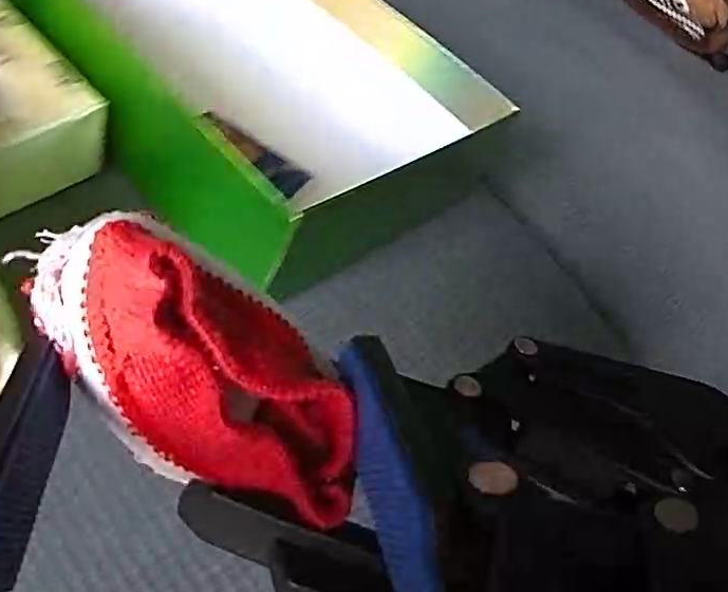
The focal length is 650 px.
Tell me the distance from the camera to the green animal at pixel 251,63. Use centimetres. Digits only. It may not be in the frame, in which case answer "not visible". not visible
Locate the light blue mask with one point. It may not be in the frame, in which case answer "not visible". not visible
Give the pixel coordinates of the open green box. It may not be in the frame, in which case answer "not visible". 261,89
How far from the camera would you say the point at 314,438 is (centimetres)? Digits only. 10.5
